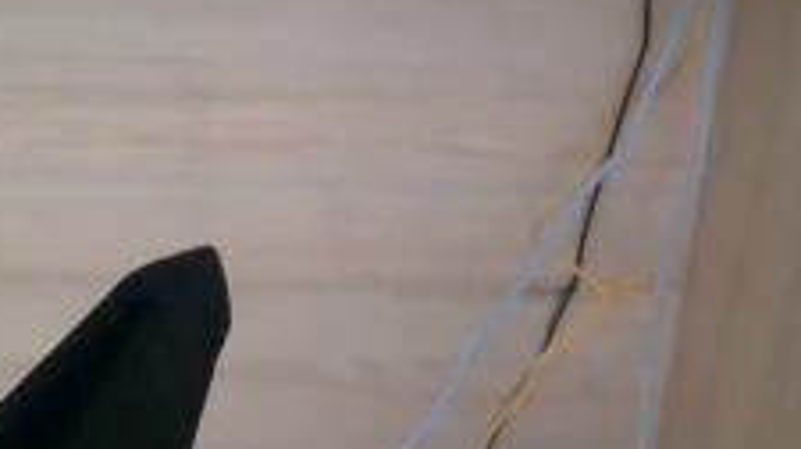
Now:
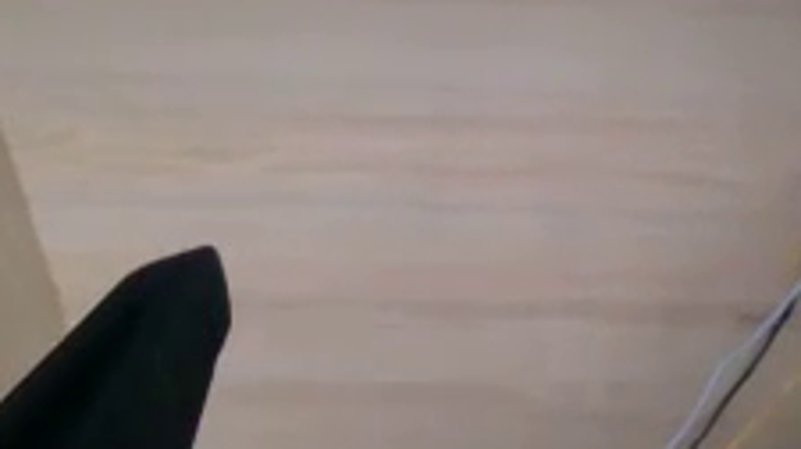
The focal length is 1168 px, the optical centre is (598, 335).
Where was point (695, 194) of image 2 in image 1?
[454, 163]
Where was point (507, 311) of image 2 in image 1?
[289, 284]
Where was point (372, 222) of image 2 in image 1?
[135, 195]
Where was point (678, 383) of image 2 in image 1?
[476, 356]
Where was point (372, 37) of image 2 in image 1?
[97, 6]
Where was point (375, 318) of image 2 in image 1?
hidden
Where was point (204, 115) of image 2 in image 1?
out of view
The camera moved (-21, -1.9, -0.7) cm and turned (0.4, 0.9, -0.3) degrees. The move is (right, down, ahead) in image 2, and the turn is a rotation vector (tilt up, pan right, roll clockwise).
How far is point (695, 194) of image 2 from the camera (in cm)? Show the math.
Match in image 1: (454, 163)
Lens distortion: small
Corrected for the turn = (454, 163) rotated by (-0.4, -0.9, 0.3) degrees = (436, 170)
Disparity in x = 436 − 695 = -259 px
Pixels from centre = 436 − 598 = -162 px
Depth = (focal length × move right − pixels from centre × move ahead) / disparity = (1168 × (-21) − (-162) × (-0.7)) / (-259) = (-24528 − 113.4) / (-259) = -24641.4 / (-259) = 95.1 cm
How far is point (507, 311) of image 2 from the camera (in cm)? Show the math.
Match in image 1: (289, 284)
Lens distortion: small
Corrected for the turn = (289, 284) rotated by (-0.4, -0.9, 0.3) degrees = (270, 290)
Disparity in x = 270 − 507 = -237 px
Pixels from centre = 270 − 598 = -328 px
Depth = (focal length × move right − pixels from centre × move ahead) / disparity = (1168 × (-21) − (-328) × (-0.7)) / (-237) = (-24528 − 229.6) / (-237) = -24757.6 / (-237) = 104.5 cm
